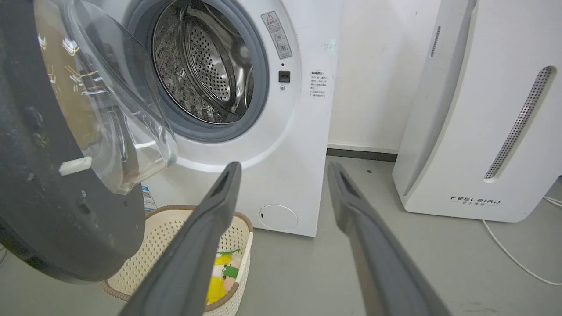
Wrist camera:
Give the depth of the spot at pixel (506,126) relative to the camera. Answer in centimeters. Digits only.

50.6

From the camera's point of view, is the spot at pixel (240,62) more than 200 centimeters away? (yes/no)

no

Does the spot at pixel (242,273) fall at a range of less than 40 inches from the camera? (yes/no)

yes

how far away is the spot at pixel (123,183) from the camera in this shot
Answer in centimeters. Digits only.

24.3

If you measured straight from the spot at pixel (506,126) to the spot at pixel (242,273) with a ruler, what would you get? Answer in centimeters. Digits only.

70.2

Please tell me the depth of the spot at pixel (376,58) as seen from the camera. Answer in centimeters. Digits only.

81.3

